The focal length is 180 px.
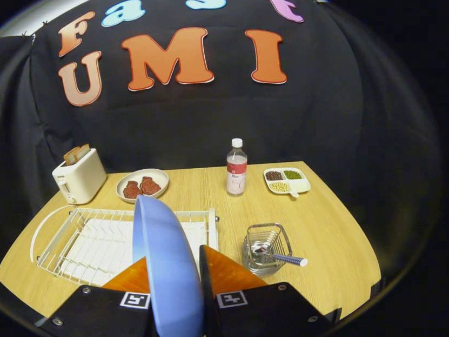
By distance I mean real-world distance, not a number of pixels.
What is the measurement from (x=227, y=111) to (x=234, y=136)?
124 millimetres

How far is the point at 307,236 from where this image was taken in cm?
38.1

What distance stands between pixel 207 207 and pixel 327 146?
0.712 metres

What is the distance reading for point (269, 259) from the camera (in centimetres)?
30.2

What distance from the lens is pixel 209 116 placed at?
68.5cm

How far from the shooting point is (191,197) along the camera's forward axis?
535mm

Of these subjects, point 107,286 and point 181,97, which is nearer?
point 107,286

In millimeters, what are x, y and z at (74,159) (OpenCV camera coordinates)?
(-492, -42, 435)

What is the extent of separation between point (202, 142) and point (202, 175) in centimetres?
18.3

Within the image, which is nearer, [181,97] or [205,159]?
[181,97]

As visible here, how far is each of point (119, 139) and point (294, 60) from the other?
2.920 ft

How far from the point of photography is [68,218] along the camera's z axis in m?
0.300

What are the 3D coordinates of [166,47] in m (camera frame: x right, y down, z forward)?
(-0.184, -0.544, 0.502)

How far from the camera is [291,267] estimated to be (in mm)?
303

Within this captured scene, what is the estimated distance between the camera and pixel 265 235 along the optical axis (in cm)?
33.1

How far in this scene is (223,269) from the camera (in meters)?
0.099

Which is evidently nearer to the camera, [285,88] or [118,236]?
[118,236]
